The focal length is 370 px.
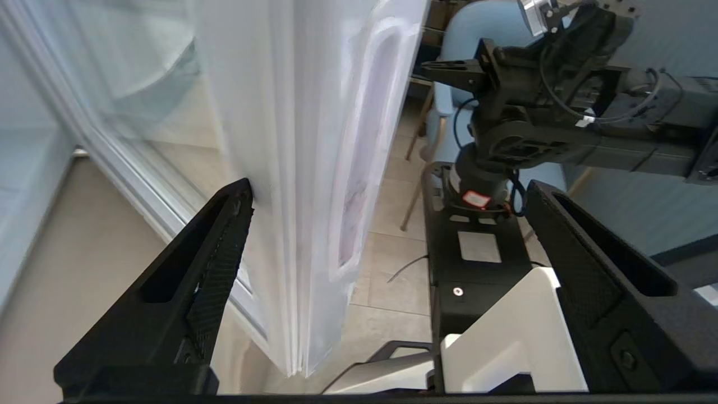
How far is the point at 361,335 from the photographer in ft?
4.428

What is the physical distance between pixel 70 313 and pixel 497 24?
141.3 cm

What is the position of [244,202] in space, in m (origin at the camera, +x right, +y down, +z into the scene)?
(-0.036, 0.000, 0.114)

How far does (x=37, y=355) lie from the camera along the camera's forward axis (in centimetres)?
31.8

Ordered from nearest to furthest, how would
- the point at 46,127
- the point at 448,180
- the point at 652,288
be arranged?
the point at 652,288
the point at 46,127
the point at 448,180

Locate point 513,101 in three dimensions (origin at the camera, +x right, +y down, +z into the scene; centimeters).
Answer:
(19.8, -13.0, 47.0)

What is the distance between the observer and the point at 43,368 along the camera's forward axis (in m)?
0.314

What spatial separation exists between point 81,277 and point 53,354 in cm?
7.6

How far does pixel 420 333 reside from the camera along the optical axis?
4.575 ft

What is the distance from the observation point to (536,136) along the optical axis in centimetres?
48.6

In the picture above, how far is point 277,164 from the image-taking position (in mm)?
112

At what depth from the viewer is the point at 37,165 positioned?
0.382 m

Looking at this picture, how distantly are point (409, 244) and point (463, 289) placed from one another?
1.136m

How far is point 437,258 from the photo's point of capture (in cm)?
55.7

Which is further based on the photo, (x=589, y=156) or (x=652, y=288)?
(x=589, y=156)

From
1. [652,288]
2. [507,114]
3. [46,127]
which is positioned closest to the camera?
[652,288]

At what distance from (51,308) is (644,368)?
0.450m

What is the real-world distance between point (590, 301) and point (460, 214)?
547 millimetres

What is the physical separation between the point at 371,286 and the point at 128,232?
45.84 inches

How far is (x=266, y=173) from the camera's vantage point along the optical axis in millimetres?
116

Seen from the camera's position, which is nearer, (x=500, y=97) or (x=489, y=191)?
(x=500, y=97)

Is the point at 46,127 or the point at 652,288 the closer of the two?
the point at 652,288

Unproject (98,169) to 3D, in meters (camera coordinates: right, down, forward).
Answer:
(-0.321, -0.041, 0.447)
